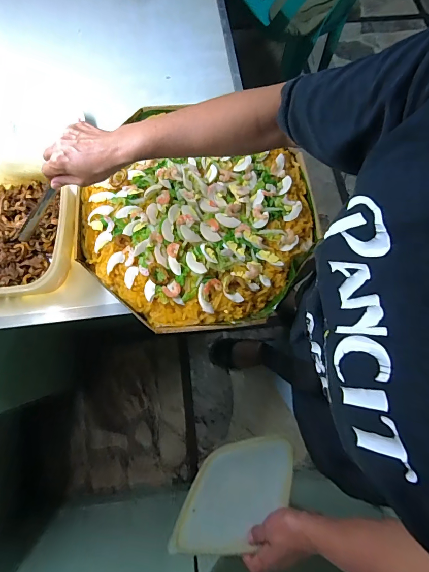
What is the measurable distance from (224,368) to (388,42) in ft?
5.637

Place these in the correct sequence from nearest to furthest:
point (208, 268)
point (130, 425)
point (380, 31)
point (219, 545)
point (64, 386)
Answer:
point (208, 268), point (219, 545), point (64, 386), point (130, 425), point (380, 31)

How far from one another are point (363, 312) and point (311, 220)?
1.154ft

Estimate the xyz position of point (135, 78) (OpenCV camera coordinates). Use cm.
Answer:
(-17.4, -45.5, 65.4)

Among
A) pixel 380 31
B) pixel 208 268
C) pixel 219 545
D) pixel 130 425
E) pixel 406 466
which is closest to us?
pixel 406 466

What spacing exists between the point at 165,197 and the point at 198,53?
0.386m

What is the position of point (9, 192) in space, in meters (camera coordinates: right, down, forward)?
(-0.365, -0.170, 0.562)

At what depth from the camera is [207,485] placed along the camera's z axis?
2.495ft

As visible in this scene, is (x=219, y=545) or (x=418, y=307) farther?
(x=219, y=545)

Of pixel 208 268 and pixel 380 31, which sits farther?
pixel 380 31

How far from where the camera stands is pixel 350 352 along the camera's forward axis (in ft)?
0.901

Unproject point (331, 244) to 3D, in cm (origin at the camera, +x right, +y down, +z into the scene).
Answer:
(9.8, -4.1, 30.2)

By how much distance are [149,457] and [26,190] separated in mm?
980

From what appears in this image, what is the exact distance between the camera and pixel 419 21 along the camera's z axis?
157.8cm

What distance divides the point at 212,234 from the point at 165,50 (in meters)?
0.449

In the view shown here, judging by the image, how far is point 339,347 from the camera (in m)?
0.283

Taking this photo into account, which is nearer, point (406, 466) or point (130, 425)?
point (406, 466)

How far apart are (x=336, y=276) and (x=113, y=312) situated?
15.46 inches

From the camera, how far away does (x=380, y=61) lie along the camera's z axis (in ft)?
0.846

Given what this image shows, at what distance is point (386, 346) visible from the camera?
0.259 metres

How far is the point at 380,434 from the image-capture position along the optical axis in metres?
0.253

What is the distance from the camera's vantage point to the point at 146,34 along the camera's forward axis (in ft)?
2.160

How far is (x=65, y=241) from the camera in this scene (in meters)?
0.568
